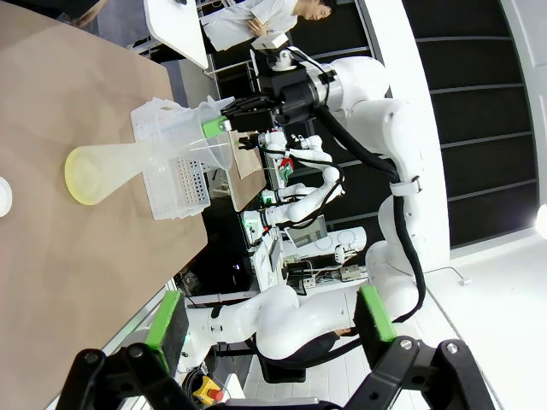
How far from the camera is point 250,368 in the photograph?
3258 millimetres

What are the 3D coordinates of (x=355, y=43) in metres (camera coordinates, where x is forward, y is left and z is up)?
(4.437, -1.371, 2.733)

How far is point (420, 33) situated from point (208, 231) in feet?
14.526

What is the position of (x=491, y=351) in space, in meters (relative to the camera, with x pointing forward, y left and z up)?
(2.395, -2.287, -1.468)

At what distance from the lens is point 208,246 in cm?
209.9

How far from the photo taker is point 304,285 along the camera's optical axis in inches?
188.09

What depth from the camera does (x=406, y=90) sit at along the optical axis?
13.656 ft

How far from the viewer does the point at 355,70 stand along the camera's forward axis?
1.637 feet

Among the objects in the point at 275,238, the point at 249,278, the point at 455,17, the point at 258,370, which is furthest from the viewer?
the point at 455,17

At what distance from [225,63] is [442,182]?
150.98 inches

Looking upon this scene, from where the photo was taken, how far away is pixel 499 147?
13.437 ft

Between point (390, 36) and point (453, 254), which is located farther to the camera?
point (453, 254)

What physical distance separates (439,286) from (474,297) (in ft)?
1.963

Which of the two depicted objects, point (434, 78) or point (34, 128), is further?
point (434, 78)

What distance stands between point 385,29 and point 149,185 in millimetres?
4786

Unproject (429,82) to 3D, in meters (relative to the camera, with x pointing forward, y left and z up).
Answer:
(4.072, -2.430, 1.984)

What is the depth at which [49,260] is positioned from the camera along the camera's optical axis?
0.366 metres

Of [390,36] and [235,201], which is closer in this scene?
[235,201]

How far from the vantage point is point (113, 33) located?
2.035 m

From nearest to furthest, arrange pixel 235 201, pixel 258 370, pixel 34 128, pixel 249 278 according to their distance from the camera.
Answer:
pixel 34 128 < pixel 235 201 < pixel 249 278 < pixel 258 370

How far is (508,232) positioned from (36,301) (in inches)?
237.64

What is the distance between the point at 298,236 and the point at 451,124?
3.244 metres

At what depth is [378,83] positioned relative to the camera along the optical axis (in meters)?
0.521
